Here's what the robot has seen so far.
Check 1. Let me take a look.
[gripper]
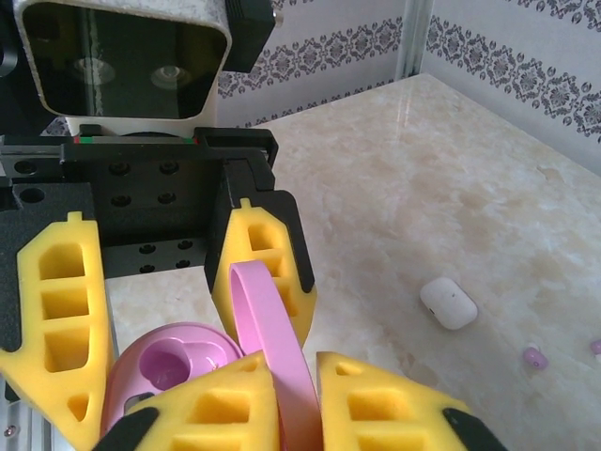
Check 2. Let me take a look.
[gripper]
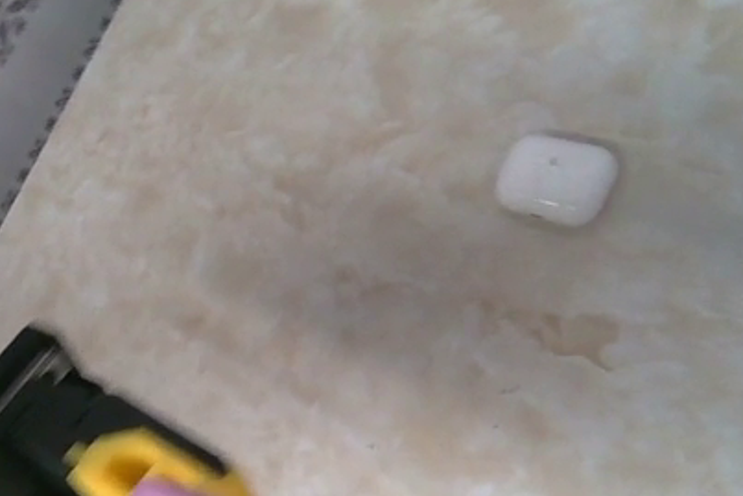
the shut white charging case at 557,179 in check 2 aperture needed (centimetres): 6
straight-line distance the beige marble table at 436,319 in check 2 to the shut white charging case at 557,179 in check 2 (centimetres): 10
